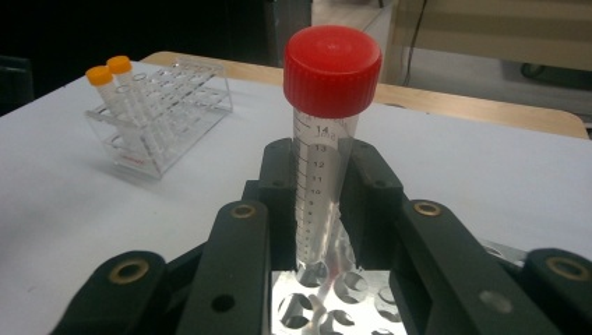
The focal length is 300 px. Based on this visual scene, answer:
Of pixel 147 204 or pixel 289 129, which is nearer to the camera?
pixel 147 204

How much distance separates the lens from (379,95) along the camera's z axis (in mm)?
502

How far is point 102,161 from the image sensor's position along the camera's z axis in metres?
0.38

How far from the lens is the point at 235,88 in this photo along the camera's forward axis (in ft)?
1.65

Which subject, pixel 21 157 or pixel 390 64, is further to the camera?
pixel 390 64

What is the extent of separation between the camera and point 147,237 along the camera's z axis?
0.29 meters

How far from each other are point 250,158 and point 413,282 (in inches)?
12.29

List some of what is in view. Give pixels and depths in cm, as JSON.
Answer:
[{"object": "metal rack", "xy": [328, 309], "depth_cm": 16.1}, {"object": "red cap", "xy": [333, 71], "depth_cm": 5.8}]

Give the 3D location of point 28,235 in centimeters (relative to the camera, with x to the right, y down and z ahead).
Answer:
(-26.4, 6.7, 29.8)

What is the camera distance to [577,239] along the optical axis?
0.27 m

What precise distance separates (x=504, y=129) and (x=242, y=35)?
56.80 inches

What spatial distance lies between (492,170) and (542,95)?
73.29 inches

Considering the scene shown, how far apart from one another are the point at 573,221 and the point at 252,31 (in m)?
1.54

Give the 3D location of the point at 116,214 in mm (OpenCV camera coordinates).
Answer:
(-186, 49, 314)

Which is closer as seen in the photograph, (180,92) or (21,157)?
(180,92)

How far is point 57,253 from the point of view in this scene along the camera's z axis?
28.1cm

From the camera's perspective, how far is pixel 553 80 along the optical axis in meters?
1.83

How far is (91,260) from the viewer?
0.899 ft
